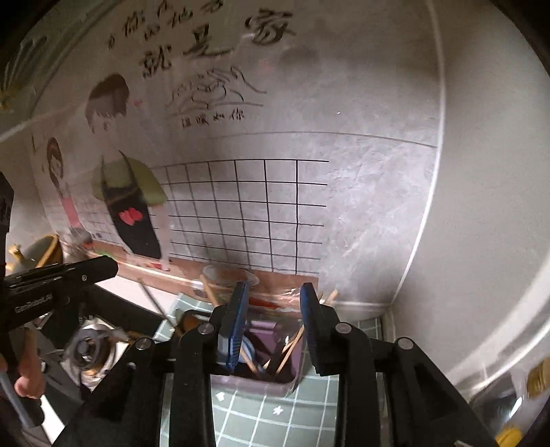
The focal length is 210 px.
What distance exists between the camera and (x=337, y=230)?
29.0 centimetres

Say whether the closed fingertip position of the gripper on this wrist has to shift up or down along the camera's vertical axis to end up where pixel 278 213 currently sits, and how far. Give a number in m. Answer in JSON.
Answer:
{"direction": "up", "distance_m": 0.066}

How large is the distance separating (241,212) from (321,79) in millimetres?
212

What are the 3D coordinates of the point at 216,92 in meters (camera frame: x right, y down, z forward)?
(-0.073, -0.178, 0.216)

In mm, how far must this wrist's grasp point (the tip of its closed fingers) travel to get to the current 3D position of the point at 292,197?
173

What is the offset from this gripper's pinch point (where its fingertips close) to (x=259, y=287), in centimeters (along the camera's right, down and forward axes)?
(-3.0, 6.7, 26.7)

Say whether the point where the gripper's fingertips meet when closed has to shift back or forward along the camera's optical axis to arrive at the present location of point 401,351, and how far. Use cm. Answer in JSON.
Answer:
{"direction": "back", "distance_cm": 7.0}

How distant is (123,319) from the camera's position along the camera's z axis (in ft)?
1.290

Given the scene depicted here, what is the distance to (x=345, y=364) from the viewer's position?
0.202 ft

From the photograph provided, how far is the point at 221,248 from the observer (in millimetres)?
362

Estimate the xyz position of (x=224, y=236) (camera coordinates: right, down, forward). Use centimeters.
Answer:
(-8.2, 0.5, 34.5)

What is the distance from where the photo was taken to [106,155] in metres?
0.305

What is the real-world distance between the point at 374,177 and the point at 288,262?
189 mm

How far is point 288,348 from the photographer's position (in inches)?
10.54

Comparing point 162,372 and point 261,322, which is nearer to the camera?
point 162,372

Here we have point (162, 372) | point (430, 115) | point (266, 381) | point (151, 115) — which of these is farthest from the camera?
point (151, 115)

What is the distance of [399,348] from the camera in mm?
61

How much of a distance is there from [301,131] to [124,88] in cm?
30.6

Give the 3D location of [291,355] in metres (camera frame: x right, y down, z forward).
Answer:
(0.024, 0.174, 0.266)

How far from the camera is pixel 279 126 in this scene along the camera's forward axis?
0.750 feet

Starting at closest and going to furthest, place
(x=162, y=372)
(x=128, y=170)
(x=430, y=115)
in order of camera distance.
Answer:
(x=162, y=372)
(x=430, y=115)
(x=128, y=170)

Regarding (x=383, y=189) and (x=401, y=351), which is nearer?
(x=401, y=351)

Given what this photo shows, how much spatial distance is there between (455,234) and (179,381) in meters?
0.256

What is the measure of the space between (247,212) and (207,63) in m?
0.221

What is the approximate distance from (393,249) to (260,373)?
26.4cm

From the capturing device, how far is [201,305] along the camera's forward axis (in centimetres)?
44.2

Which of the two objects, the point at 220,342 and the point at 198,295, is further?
the point at 198,295
